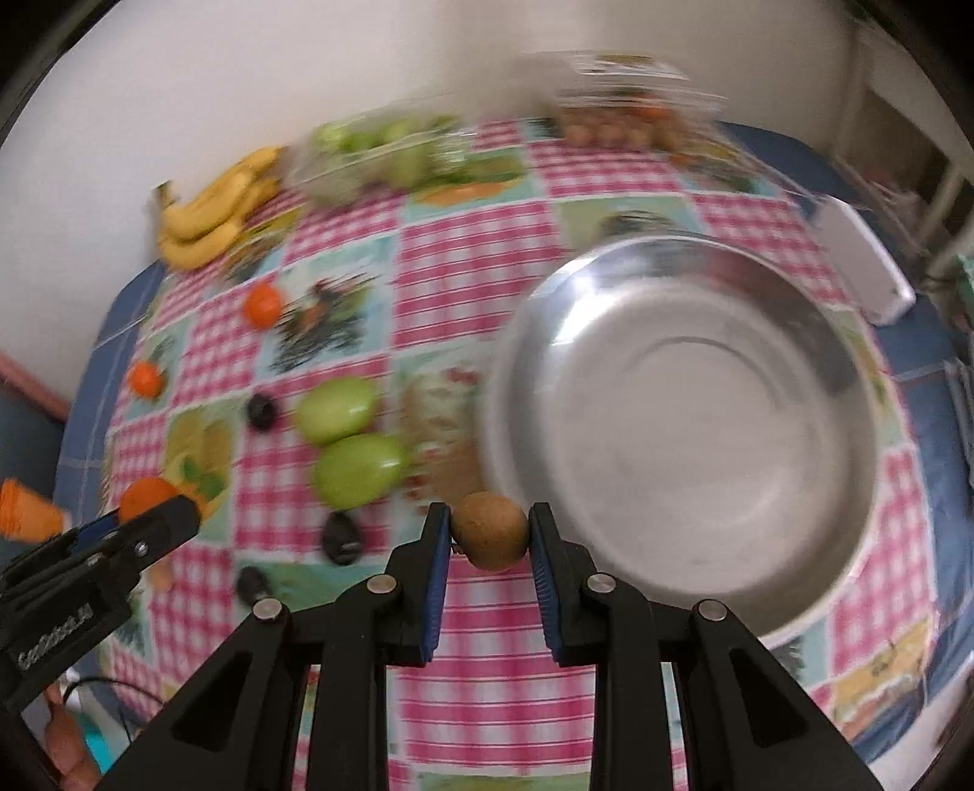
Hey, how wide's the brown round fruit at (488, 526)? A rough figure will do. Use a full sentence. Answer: The estimated width of the brown round fruit at (488, 526) is 22 mm.
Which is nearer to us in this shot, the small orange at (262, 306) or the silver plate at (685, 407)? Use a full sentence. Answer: Of the small orange at (262, 306) and the silver plate at (685, 407), the camera is closer to the silver plate.
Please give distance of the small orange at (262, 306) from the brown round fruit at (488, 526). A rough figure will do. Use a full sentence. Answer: The vector from the small orange at (262, 306) to the brown round fruit at (488, 526) has a length of 253 mm.
